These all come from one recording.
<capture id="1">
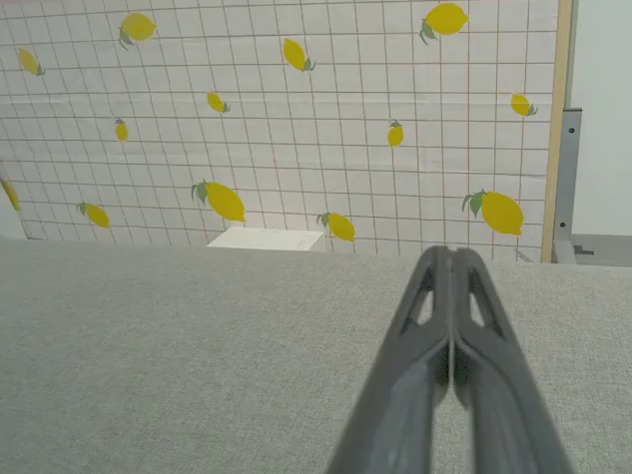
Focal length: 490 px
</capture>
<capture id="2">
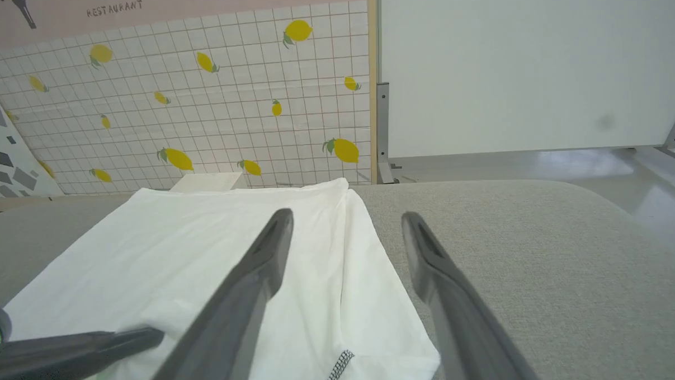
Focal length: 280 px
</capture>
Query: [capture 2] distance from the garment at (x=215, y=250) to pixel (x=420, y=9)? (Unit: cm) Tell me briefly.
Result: approx 89.3 centimeters
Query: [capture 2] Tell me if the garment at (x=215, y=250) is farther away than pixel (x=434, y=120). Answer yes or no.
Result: no
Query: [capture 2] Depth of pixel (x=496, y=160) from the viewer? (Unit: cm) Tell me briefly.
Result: I'd estimate 111.0 centimeters.
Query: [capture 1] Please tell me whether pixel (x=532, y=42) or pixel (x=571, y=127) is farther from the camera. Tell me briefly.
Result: That's pixel (x=571, y=127).
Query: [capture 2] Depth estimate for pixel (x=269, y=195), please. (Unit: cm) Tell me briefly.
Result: It's roughly 41.8 centimeters from the lens.
